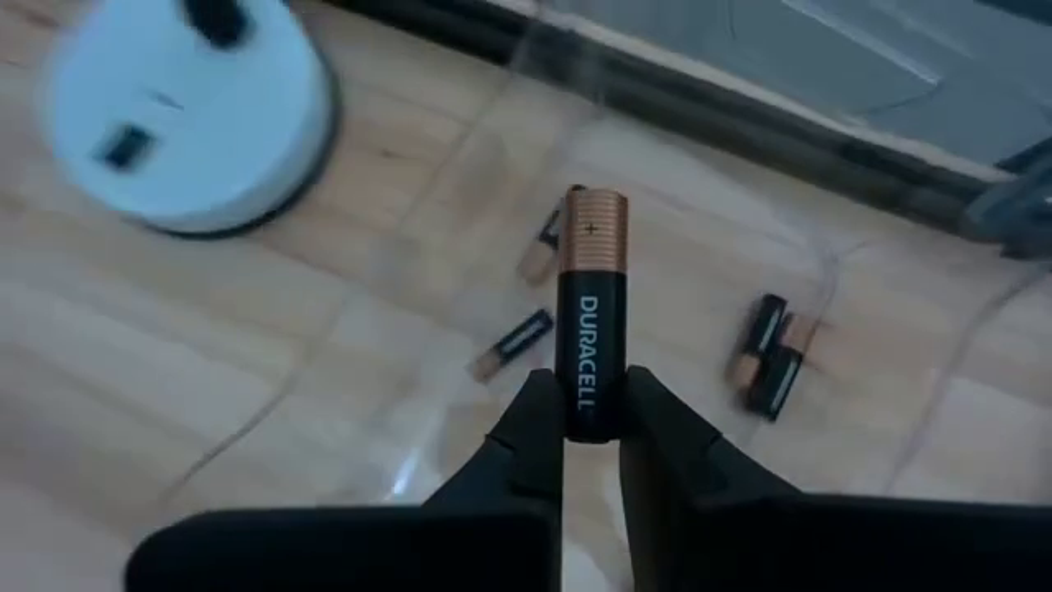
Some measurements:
> To grasp the copper-topped black Duracell battery at (594, 240), what opening width is needed? In centimetres, please.
1.3 cm
> Estimate the actual length of the copper-topped black Duracell battery at (594, 240). In centimetres, please.
4.7 cm
> Tell me the distance from the viewpoint to the copper-topped black Duracell battery at (594, 240). In centimetres, please.
10.2 cm
